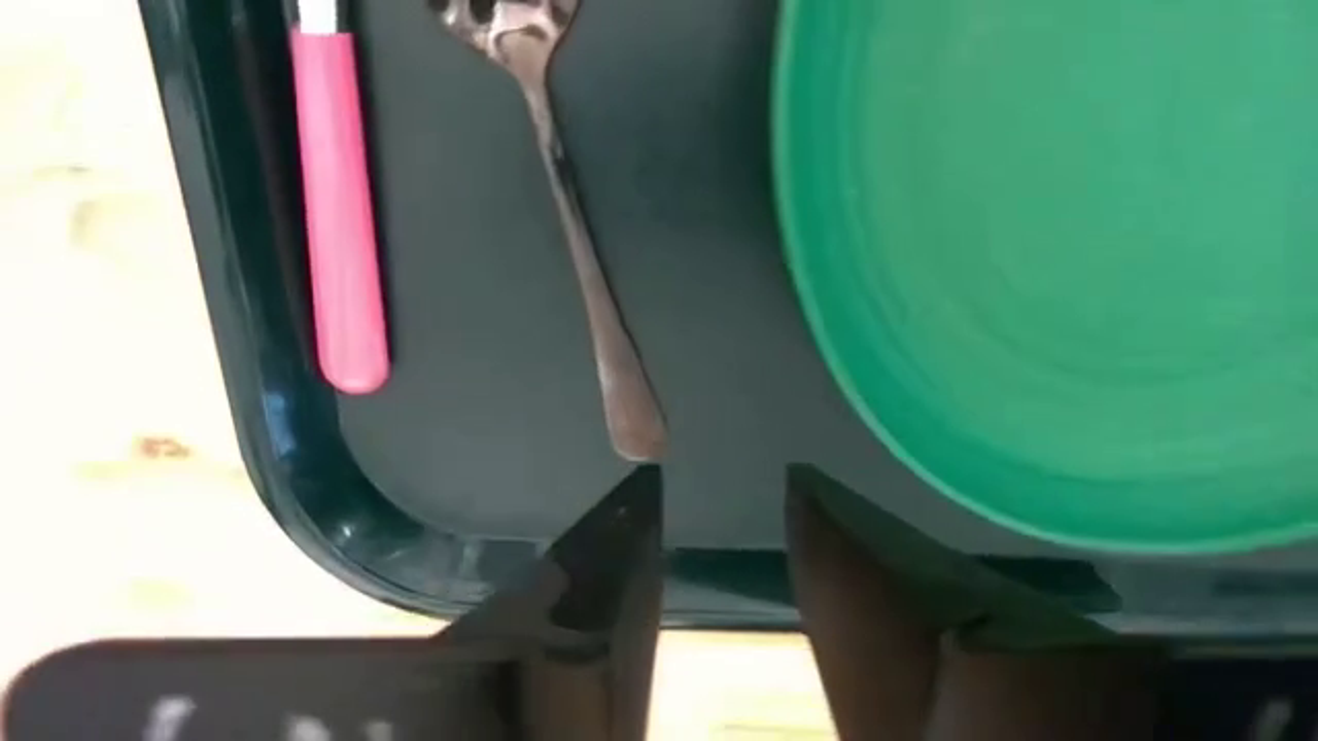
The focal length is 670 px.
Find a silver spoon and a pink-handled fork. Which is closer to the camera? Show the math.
Silver spoon: pixel (627, 398), depth ≈ 21.8 cm
Pink-handled fork: pixel (338, 229), depth ≈ 18.0 cm
Depths: 18.0 < 21.8
Answer: pink-handled fork
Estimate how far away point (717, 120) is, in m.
0.178
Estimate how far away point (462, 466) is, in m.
0.228
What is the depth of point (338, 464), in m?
0.216
